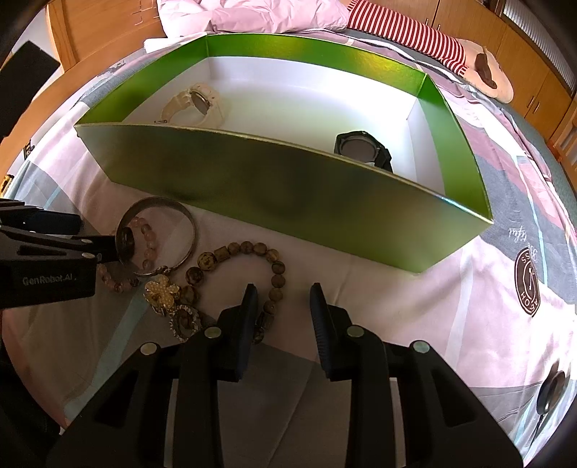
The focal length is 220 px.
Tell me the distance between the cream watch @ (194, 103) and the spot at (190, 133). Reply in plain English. The distance is about 140 millimetres.
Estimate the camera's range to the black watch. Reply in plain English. I'd estimate 156 millimetres.
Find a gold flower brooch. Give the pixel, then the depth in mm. (162, 289), 111 millimetres
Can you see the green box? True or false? True.
